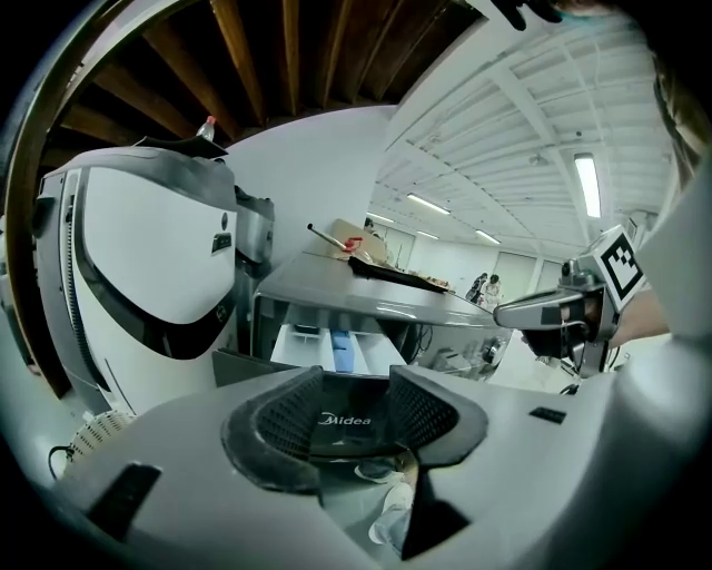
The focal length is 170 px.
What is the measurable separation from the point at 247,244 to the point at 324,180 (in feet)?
3.00

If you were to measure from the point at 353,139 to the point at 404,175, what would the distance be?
1.98m

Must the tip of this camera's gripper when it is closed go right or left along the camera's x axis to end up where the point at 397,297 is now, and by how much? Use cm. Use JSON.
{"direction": "right", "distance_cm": 6.9}

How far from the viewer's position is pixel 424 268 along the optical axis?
568.3 cm

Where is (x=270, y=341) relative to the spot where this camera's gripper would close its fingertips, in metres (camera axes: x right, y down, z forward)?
(-0.121, 0.021, 0.089)

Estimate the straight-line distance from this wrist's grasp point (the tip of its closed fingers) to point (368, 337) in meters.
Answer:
0.13

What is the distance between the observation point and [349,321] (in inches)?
8.39

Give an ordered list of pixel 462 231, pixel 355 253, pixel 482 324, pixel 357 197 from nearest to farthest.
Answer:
1. pixel 482 324
2. pixel 355 253
3. pixel 357 197
4. pixel 462 231

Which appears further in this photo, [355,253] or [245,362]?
[355,253]

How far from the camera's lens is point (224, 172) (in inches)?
13.89

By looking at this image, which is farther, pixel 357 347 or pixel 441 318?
pixel 441 318

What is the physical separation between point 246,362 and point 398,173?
3.59 meters

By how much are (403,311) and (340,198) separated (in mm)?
1497

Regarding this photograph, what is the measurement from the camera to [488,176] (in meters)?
1.94

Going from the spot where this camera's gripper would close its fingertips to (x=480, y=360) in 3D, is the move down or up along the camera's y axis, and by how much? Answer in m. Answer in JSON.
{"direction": "down", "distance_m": 0.114}

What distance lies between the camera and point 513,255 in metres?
4.18

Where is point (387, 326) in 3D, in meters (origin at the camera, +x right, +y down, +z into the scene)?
(0.043, 0.060, 0.230)

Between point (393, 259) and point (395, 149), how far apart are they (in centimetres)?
357.4

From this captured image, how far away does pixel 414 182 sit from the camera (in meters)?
2.98

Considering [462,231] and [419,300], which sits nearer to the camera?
[419,300]

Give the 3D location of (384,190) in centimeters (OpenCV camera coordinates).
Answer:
(64.2, -222.6, 366.9)

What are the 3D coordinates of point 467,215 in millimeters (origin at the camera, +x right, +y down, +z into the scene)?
(2782, -1741, 3617)

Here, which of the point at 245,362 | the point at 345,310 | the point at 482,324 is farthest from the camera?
the point at 482,324

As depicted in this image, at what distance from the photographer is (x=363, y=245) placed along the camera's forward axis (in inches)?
60.52

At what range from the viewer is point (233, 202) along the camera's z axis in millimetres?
459

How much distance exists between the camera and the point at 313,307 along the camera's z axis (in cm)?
19.4

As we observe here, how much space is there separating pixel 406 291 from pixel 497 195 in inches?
137.82
